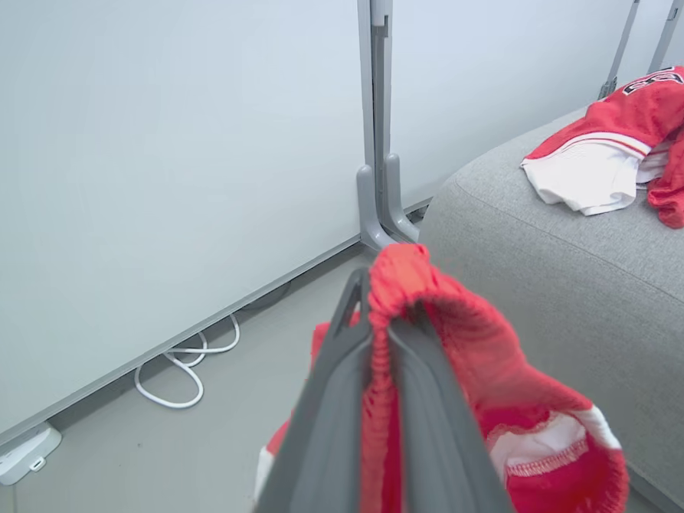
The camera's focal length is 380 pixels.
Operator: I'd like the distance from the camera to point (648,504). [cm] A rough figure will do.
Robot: I'd say 44 cm.
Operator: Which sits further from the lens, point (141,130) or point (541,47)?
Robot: Point (541,47) sits farther back.
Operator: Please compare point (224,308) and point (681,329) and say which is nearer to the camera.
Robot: Point (681,329) is closer to the camera.
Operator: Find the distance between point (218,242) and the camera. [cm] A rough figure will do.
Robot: 65 cm or so.
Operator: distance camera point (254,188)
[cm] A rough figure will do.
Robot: 64 cm from the camera.
